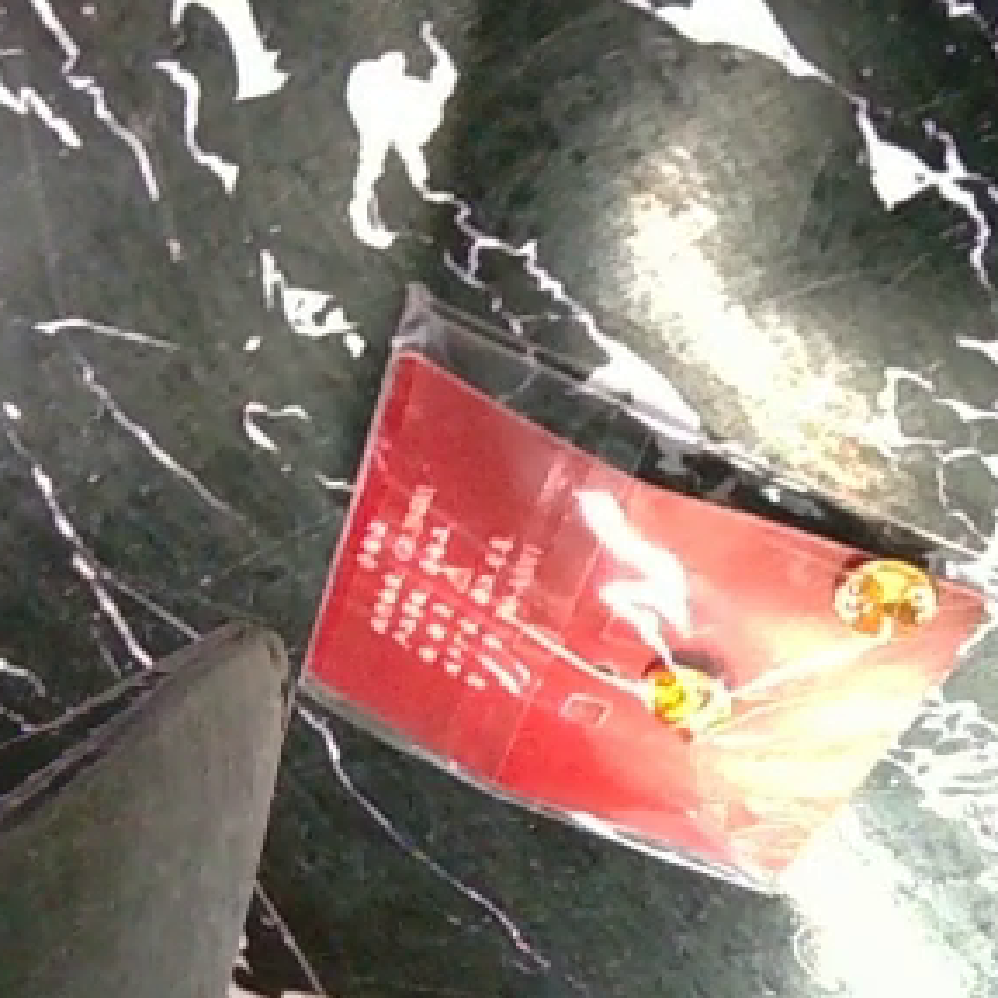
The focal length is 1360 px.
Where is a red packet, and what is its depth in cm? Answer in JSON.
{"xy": [625, 653], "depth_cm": 16.0}
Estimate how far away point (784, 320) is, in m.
0.134
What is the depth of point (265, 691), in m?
0.143
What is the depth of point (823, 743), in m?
0.166
